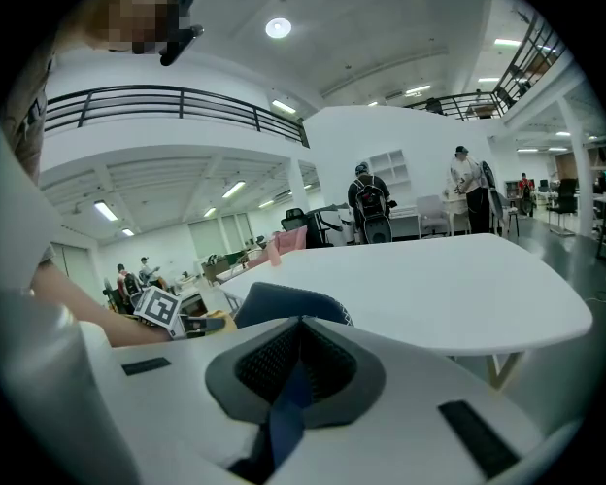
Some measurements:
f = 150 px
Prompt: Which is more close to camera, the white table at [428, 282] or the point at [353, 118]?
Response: the white table at [428, 282]

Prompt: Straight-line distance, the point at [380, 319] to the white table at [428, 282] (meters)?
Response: 0.177 meters

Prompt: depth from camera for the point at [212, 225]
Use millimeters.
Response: 5050 millimeters

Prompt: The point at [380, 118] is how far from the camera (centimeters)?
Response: 240.3 centimeters

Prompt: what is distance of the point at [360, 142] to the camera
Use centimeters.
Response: 279.0 centimeters

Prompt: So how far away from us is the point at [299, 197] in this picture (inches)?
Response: 124.2 inches

